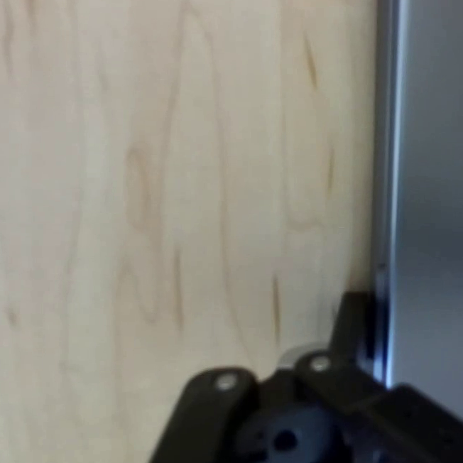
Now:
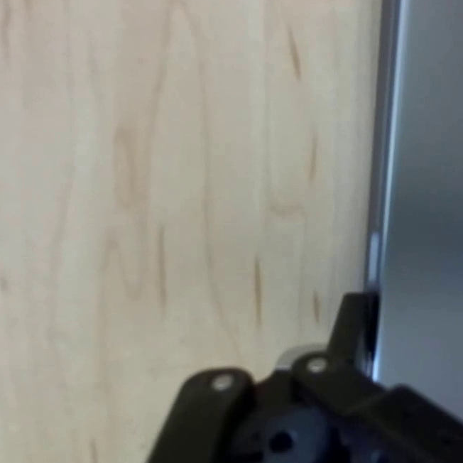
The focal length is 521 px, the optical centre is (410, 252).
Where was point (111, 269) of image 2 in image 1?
[125, 296]
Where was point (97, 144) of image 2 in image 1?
[109, 165]
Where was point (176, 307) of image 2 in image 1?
[194, 332]
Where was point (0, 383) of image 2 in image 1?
[10, 424]
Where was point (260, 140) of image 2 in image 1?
[277, 155]
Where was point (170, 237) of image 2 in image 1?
[186, 260]
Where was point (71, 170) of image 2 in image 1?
[81, 194]
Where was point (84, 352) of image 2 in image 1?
[99, 385]
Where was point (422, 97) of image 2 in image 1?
[440, 104]
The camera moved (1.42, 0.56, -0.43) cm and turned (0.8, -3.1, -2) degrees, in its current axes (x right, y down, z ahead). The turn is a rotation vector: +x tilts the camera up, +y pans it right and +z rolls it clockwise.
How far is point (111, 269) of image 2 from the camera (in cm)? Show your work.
Same point in image 1: (125, 296)
Lens distortion: small
Without the rotation = (125, 296) rotated by (-0.8, 3.1, 2) degrees = (159, 293)
Parallax in x = 159 - 111 = 48 px
Pixels from centre = 159 - 410 = -251 px
Depth = (focal length * move right - pixels from centre * move ahead) / parallax = (521 * 1.42 - (-251) * (-0.43)) / 48 = (739.82 - 107.93) / 48 = 631.89 / 48 = 13.2 cm
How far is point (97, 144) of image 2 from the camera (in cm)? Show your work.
Same point in image 1: (109, 165)
Lens distortion: small
Without the rotation = (109, 165) rotated by (-0.8, 3.1, 2) degrees = (149, 165)
Parallax in x = 149 - 97 = 52 px
Pixels from centre = 149 - 410 = -261 px
Depth = (focal length * move right - pixels from centre * move ahead) / parallax = (521 * 1.42 - (-261) * (-0.43)) / 52 = (739.82 - 112.23) / 52 = 627.59 / 52 = 12.1 cm
